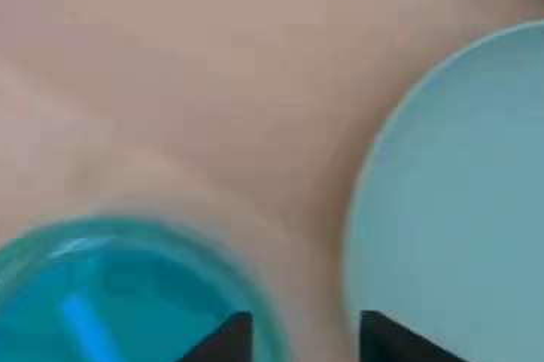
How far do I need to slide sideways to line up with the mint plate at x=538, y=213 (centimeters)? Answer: 13.4 centimeters right, approximately.
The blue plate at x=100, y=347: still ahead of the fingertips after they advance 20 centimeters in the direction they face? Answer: no
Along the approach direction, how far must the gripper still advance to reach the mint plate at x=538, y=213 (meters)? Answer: 0.142 meters from the fingertips.
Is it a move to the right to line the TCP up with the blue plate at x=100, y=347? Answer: no
